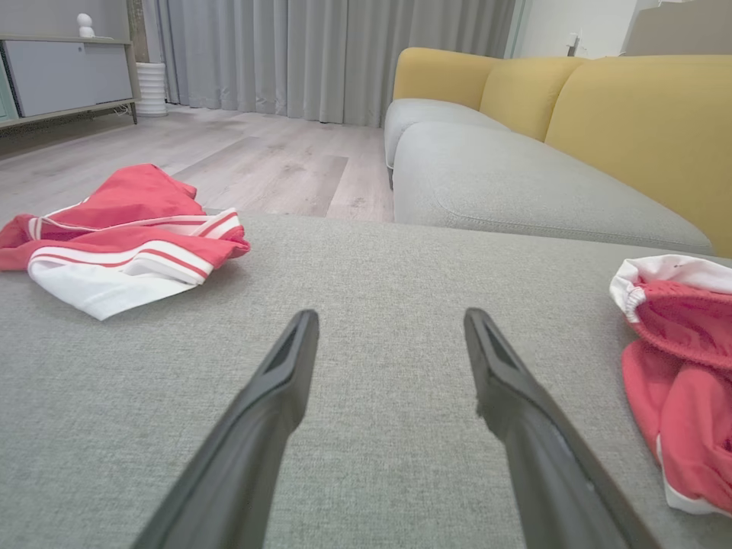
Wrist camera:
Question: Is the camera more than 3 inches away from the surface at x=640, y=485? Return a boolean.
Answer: true

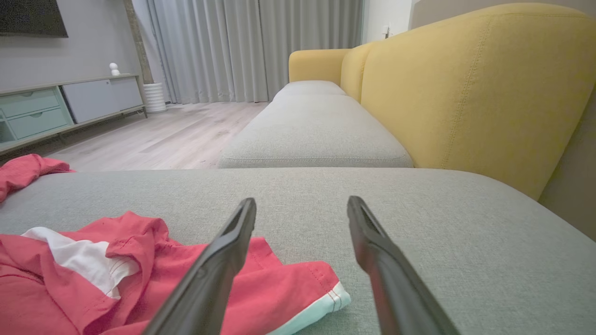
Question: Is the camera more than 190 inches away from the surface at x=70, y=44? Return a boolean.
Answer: false

